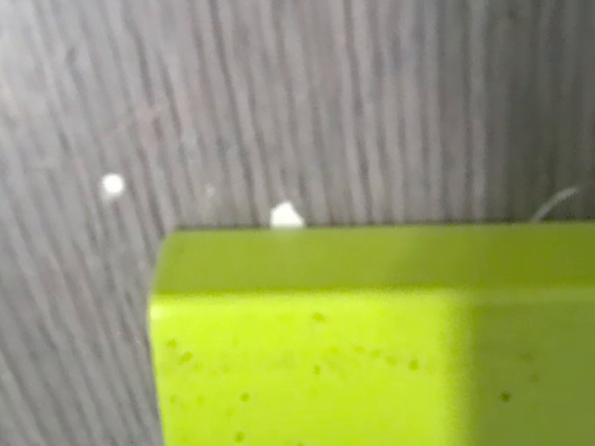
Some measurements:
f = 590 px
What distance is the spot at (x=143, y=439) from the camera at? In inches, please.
Looks like 3.2 in.

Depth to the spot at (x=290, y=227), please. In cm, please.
That's 6.8 cm.

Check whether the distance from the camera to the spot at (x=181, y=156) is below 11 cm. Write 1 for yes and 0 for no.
1

